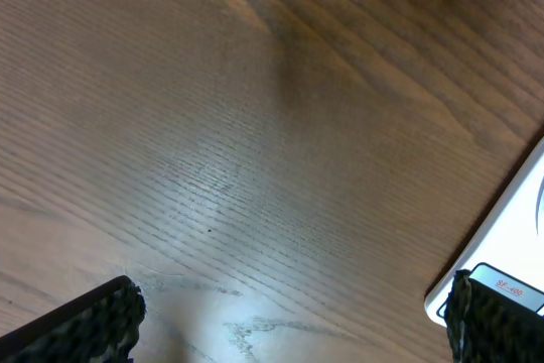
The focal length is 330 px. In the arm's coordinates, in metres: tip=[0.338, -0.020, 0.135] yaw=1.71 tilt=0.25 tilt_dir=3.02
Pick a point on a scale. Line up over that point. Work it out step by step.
Scale: at (525, 256)
Spot straight below the gripper: (281, 186)
Offset right in the image ≈ 0.172 m
Offset up in the image ≈ -0.045 m
Image right, in the arm's axes = (cos(yaw), sin(yaw)) = (cos(1.71), sin(1.71)) = (-0.139, 0.990)
Image up, in the arm's axes = (-sin(yaw), cos(yaw)) = (-0.990, -0.139)
Move = offset right × image right + offset up × image up = 0.172 × (-0.139, 0.990) + (-0.045) × (-0.990, -0.139) = (0.021, 0.177) m
New position = tip + move = (0.338, -0.020) + (0.021, 0.177) = (0.359, 0.157) m
Length of the move = √(0.021² + 0.177²) = 0.178 m
Already lined up (within 0.02 m)? 0.178 ≥ 0.02, so no
